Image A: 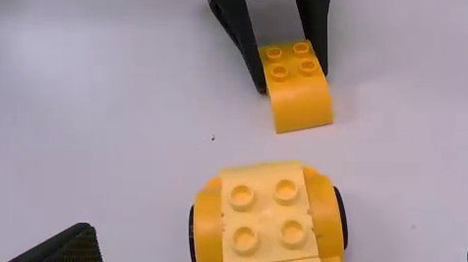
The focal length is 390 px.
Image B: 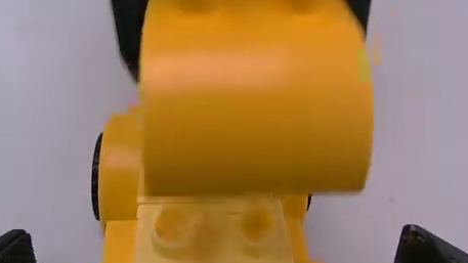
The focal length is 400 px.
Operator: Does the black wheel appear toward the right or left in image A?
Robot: Right
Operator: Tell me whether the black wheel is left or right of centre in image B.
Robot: Left
